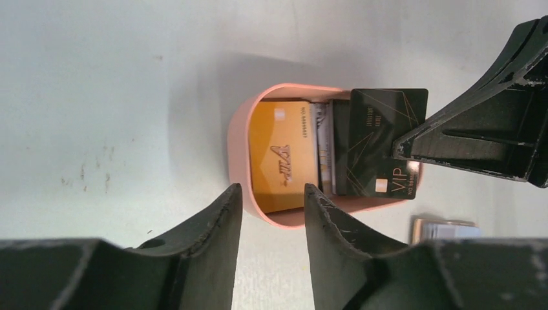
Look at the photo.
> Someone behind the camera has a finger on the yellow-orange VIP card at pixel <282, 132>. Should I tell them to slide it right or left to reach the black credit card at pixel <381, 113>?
Right
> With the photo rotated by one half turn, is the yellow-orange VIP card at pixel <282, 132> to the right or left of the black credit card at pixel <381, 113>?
Right
